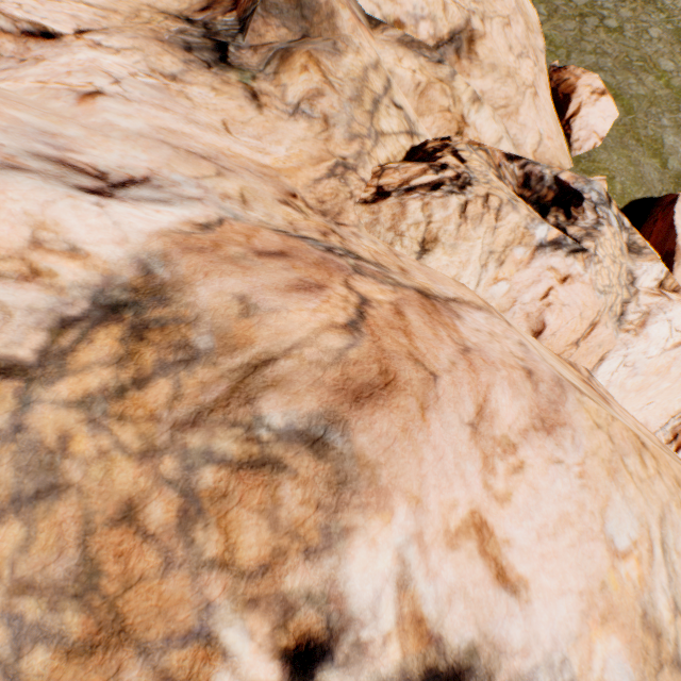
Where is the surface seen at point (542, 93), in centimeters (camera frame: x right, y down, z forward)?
(700, -859, 1183)

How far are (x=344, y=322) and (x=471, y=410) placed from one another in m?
1.13

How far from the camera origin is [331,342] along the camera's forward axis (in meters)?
2.31

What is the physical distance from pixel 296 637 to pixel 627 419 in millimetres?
4804

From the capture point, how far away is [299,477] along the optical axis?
6.26 feet

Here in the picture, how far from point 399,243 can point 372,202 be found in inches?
36.2

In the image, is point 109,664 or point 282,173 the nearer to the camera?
point 109,664

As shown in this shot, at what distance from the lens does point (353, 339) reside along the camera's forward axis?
2371 millimetres

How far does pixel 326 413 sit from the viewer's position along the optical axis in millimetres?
2066

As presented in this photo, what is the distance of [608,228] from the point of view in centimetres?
637

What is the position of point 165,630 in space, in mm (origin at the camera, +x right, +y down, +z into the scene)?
(-840, 1391, 1634)

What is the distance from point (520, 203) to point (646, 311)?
3375mm

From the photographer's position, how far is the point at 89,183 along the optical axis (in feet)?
9.76

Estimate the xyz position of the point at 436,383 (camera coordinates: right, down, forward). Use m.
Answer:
(0.66, 0.29, 2.33)

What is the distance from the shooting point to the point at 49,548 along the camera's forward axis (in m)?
1.78

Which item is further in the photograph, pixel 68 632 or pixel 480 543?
pixel 480 543

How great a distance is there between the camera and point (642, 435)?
153 inches

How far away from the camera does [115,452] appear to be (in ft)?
6.46

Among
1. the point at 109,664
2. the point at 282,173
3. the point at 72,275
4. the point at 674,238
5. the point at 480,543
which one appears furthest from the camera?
the point at 674,238

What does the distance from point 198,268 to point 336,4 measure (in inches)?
348

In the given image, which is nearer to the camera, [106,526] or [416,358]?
[106,526]

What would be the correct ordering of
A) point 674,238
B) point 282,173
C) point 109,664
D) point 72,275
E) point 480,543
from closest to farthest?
point 109,664, point 480,543, point 72,275, point 282,173, point 674,238

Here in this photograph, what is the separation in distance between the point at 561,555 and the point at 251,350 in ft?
8.63
